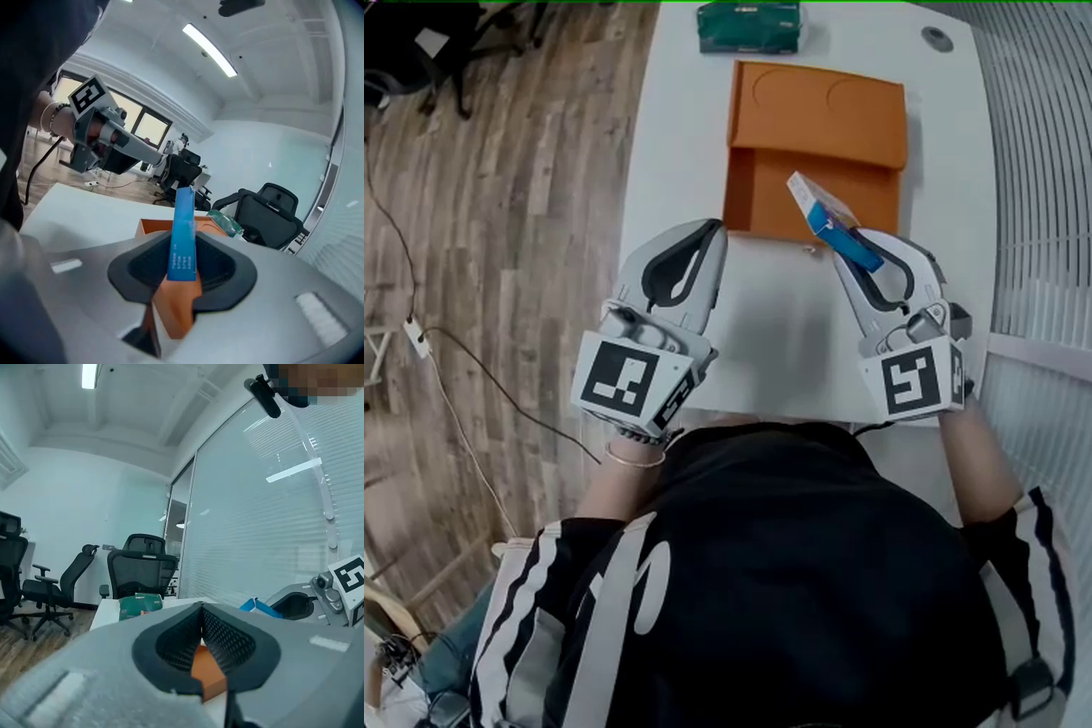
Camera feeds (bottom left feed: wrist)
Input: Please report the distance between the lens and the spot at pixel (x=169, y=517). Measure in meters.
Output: 2.173
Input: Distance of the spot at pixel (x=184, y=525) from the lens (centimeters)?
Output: 125.9
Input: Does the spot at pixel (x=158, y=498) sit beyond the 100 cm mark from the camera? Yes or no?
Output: yes
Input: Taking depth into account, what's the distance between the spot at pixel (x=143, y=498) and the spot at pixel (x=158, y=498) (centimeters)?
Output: 26.1
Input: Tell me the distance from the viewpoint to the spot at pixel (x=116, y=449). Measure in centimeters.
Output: 186.8
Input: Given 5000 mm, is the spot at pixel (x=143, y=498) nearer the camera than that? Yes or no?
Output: yes
